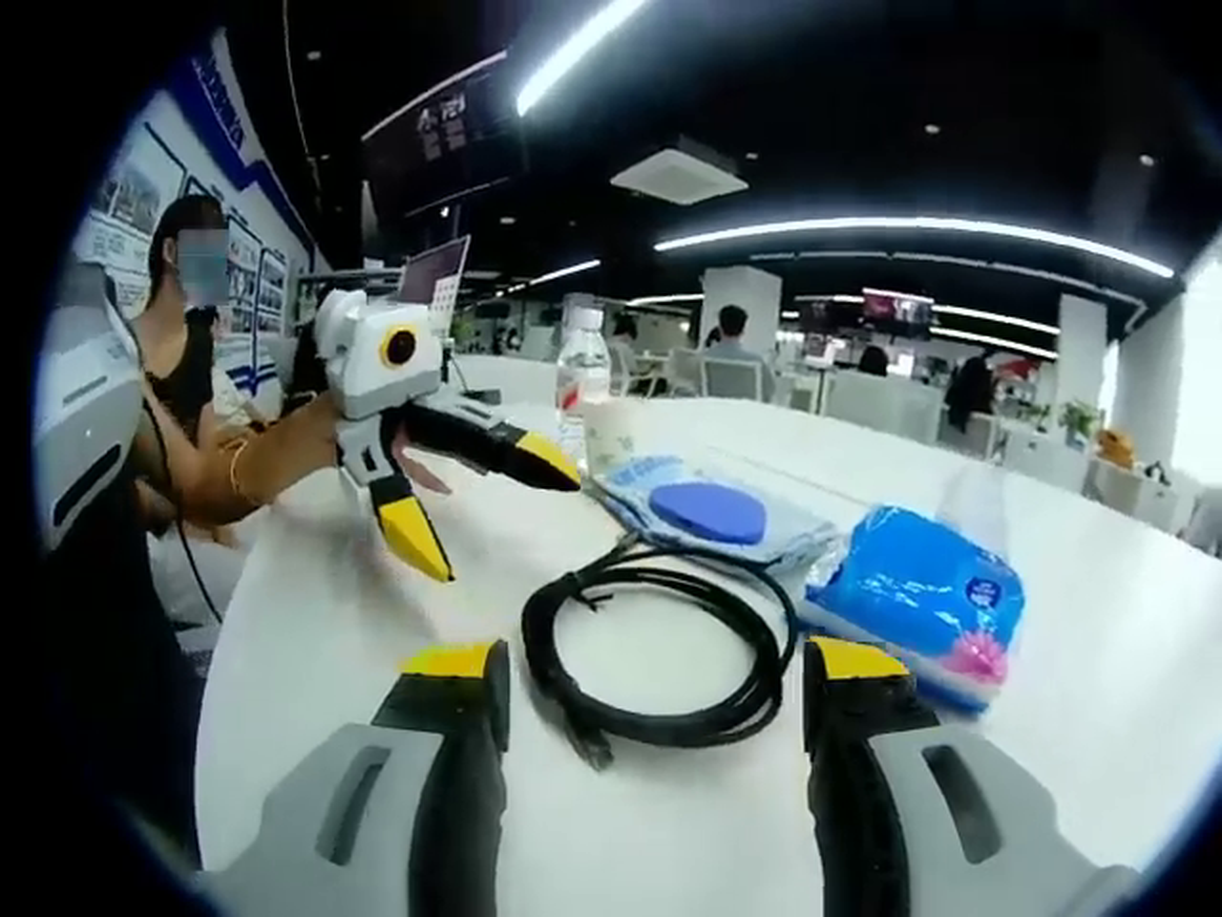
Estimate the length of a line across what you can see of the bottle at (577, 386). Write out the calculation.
Real span ~ 5.7 cm
Opposite edges: (558, 386), (610, 386)
Span in the image = 610 - 558 = 52 px
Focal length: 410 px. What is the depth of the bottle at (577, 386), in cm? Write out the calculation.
Distance = focal length * real span / span in the image = 410 * 5.7 / 52 = 44.9 cm
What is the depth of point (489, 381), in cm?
212.6
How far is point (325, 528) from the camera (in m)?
0.256
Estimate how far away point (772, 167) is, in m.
2.978
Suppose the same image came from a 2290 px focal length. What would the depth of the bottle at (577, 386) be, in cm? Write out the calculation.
Distance = focal length * real span / span in the image = 2290 * 5.7 / 52 = 251.0 cm
